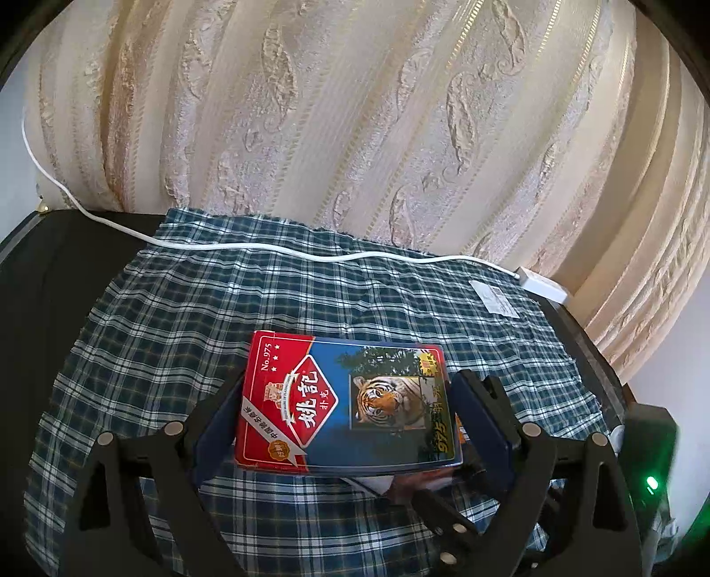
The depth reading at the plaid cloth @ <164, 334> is 19.4 cm.
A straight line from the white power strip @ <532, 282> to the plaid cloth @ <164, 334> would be 60.8 cm long.
